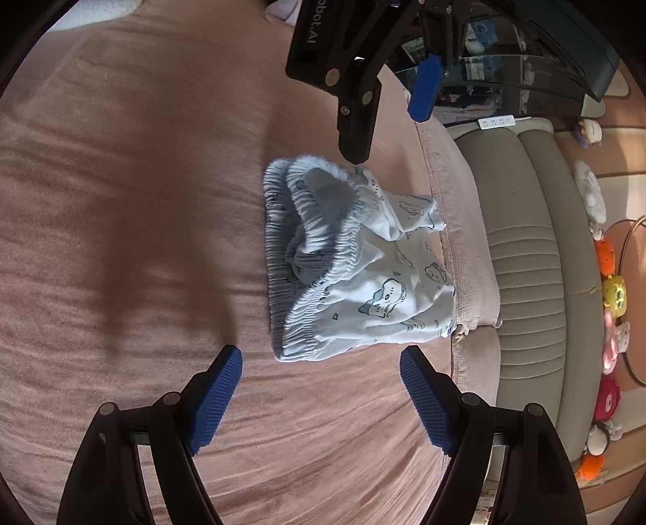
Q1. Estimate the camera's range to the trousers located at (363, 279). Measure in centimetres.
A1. The camera is 14.9 centimetres from the trousers located at (363, 279).

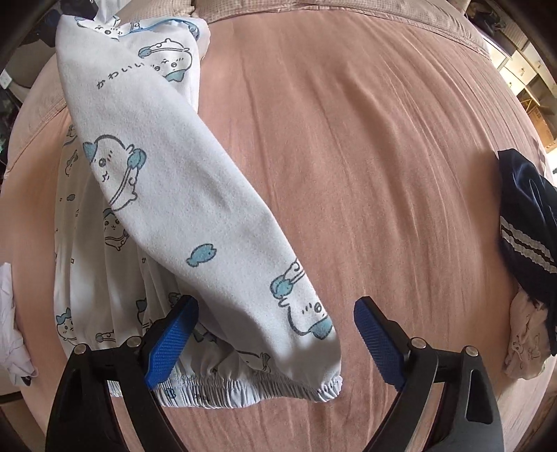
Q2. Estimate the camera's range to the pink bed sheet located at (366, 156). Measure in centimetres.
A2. The camera is 17.6 centimetres from the pink bed sheet located at (366, 156).

